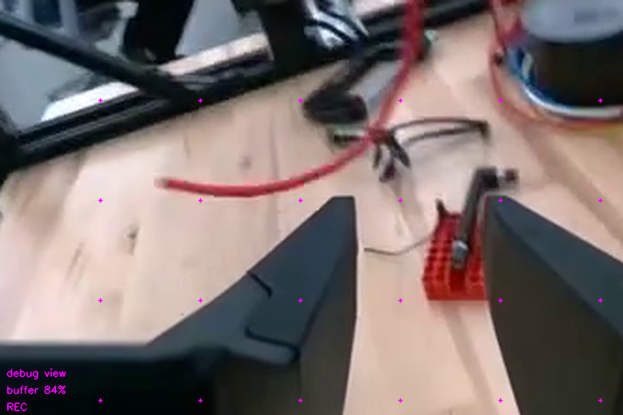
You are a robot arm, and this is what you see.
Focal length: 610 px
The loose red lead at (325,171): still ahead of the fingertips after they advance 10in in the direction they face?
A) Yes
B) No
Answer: A)
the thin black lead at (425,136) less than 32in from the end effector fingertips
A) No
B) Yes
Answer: B)
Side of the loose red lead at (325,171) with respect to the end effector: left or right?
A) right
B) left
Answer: B)
